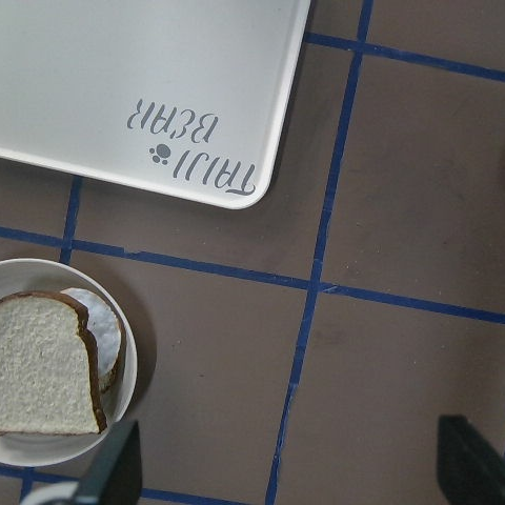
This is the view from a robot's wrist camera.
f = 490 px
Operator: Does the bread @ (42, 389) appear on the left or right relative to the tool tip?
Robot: left
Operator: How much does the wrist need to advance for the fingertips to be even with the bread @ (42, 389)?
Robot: 10.5 in
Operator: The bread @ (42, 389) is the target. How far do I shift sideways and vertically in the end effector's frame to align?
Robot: 7.9 in to the left, 3.6 in down
